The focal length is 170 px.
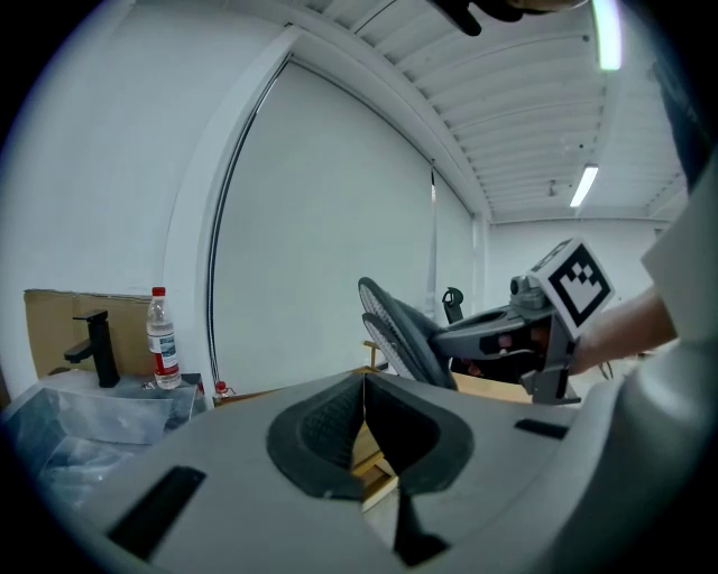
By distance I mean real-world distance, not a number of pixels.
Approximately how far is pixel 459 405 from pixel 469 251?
332.1cm

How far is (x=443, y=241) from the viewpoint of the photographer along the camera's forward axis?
1873mm

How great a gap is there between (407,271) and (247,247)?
114.8 centimetres

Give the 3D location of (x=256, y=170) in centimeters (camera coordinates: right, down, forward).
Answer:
(-46.4, -51.3, 58.8)

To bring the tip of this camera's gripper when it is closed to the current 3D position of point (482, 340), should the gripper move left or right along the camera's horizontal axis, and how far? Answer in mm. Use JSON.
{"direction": "right", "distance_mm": 108}

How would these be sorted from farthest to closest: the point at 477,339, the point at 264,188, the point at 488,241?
the point at 488,241, the point at 264,188, the point at 477,339

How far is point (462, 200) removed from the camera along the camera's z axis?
8.234 feet

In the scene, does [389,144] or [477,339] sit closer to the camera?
[477,339]

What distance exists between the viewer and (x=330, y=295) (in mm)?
877

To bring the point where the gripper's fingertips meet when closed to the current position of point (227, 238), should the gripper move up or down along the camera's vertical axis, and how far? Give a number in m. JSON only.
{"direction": "up", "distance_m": 0.241}

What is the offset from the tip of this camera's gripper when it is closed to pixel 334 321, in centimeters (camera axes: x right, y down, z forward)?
(-15.2, 13.6, 78.7)

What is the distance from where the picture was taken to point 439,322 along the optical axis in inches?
72.19

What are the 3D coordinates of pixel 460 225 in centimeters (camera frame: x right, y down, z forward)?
(157.0, -96.1, 236.2)

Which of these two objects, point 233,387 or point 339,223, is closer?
point 233,387

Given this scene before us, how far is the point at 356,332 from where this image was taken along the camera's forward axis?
3.281ft

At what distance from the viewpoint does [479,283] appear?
2811 millimetres

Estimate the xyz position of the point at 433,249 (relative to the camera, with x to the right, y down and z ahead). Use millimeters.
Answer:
(769, -395, 1692)

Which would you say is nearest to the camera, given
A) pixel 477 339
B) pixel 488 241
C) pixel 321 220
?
pixel 477 339

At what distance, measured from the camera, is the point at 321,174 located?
0.81m

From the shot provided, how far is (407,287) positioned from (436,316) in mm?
698

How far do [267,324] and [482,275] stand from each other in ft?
11.35

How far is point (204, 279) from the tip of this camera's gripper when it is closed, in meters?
0.66

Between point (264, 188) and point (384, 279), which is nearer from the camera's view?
point (264, 188)

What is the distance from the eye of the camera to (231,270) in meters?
0.56

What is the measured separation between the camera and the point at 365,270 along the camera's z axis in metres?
1.04

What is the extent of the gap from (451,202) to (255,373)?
281.1 cm

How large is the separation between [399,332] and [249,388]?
77.0 centimetres
